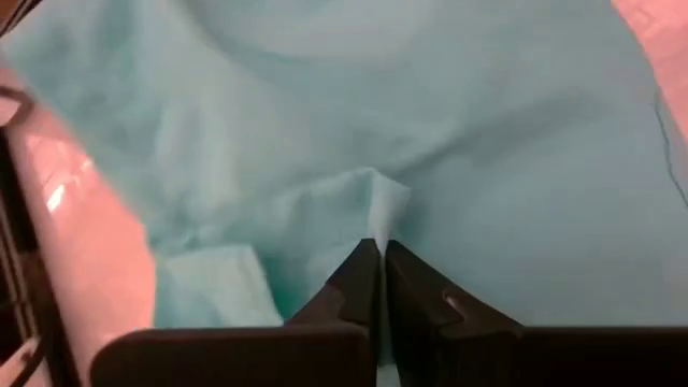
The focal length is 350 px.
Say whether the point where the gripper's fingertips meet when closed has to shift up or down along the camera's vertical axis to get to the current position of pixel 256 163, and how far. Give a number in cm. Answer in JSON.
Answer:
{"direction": "up", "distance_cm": 3.6}

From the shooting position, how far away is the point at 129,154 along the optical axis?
0.207 m

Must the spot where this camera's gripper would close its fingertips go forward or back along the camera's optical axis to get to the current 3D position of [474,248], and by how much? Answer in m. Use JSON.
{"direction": "forward", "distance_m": 0.055}

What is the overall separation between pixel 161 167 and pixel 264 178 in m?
0.070

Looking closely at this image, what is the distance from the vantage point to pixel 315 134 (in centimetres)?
18.0

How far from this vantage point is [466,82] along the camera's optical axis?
16.9 centimetres

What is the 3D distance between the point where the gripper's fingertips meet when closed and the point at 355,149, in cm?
8.0

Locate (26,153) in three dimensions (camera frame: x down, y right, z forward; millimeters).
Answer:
(-43, -315, 338)

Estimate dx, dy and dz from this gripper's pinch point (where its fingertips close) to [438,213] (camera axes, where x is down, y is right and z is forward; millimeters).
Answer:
(-11, 35, 62)

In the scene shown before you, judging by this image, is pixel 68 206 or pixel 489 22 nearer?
pixel 489 22

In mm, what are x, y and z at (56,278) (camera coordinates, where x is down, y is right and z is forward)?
(70, -250, 296)

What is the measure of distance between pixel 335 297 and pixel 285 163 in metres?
0.119

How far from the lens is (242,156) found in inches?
7.16

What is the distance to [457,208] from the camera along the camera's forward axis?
169 mm

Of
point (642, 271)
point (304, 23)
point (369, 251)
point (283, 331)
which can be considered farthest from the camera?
point (304, 23)

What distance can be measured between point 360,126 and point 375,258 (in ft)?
0.337

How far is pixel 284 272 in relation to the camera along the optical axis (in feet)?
0.569

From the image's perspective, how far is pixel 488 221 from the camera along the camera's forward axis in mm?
164

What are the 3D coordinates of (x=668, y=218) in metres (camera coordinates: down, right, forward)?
(0.009, 0.131, 0.140)

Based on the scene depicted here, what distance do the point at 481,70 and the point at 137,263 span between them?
267mm

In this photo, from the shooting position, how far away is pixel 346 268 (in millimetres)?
84

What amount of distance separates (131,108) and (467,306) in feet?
0.731

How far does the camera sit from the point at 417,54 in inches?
7.07

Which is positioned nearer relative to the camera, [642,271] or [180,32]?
[642,271]

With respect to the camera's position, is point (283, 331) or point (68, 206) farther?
point (68, 206)

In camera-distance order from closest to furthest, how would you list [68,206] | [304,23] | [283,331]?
[283,331]
[304,23]
[68,206]

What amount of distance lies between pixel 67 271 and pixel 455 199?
321 mm
